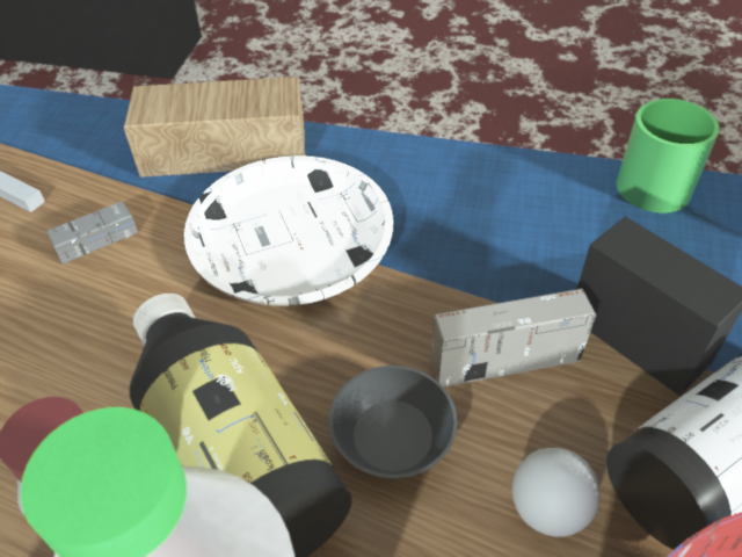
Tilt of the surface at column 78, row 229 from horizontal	1 degree
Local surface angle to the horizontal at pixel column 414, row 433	0 degrees
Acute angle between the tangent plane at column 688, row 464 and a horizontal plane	5 degrees
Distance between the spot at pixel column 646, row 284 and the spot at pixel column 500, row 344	0.079 m
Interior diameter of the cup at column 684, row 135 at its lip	0.045 m
